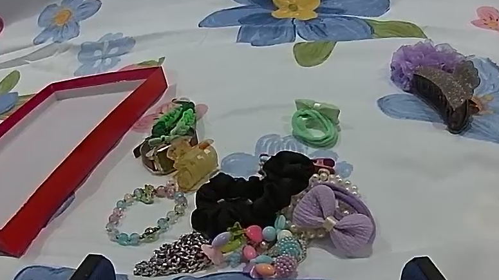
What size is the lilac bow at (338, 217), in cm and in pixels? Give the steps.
Actual size ≈ 5.2 cm
Edges: (302, 195), (373, 240)
Size in the image = √((373 − 302)² + (240 − 195)²) = 84 px
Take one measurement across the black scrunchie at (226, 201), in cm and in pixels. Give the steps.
Actual size ≈ 8.8 cm
Edges: (191, 217), (311, 175)
Size in the image = √((311 − 191)² + (217 − 175)²) = 127 px
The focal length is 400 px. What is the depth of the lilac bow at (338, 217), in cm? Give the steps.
Distance from the camera = focal length × actual size ÷ size in the image = 400 × 5.2 ÷ 84 = 24.8 cm
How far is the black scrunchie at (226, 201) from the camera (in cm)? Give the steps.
Distance from the camera = focal length × actual size ÷ size in the image = 400 × 8.8 ÷ 127 = 27.7 cm
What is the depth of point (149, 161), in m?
0.345
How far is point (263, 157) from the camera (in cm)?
30.8
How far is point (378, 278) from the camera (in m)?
0.208
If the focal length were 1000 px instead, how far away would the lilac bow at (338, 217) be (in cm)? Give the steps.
Distance from the camera = focal length × actual size ÷ size in the image = 1000 × 5.2 ÷ 84 = 61.9 cm
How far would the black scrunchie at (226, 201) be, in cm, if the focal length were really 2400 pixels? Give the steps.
Distance from the camera = focal length × actual size ÷ size in the image = 2400 × 8.8 ÷ 127 = 166.3 cm
